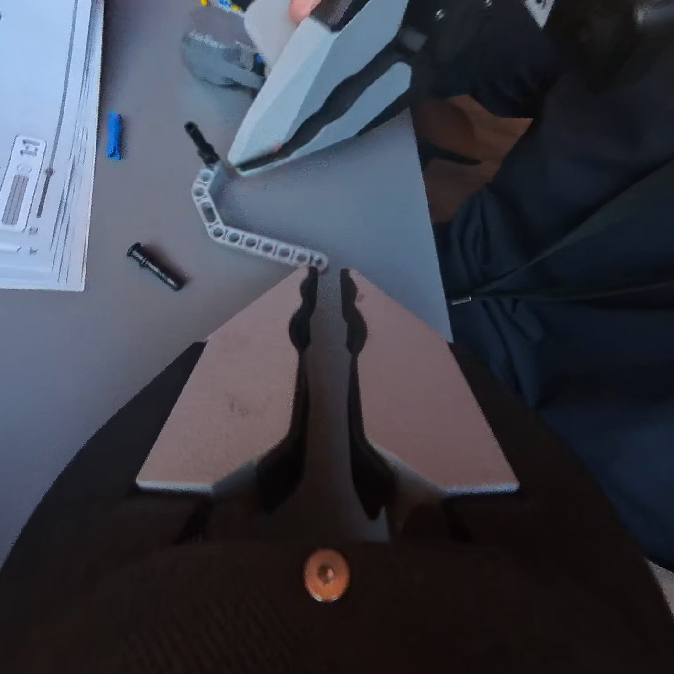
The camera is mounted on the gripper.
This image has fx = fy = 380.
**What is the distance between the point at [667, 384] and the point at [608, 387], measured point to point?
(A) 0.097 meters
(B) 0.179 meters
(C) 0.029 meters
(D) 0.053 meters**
(C) 0.029 meters

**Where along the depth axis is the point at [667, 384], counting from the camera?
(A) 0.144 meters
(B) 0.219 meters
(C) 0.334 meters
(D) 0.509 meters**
(B) 0.219 meters

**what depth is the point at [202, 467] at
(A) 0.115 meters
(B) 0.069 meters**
(B) 0.069 meters

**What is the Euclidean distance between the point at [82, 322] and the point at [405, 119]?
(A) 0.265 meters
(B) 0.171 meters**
(A) 0.265 meters

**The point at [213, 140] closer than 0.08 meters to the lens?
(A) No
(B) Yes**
(A) No

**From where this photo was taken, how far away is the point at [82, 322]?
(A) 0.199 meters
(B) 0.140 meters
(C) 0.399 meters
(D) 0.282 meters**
(B) 0.140 meters

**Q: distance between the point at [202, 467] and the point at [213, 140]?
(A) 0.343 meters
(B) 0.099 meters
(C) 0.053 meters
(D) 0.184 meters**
(D) 0.184 meters

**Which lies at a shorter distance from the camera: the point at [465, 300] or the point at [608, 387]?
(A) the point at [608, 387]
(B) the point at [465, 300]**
(A) the point at [608, 387]

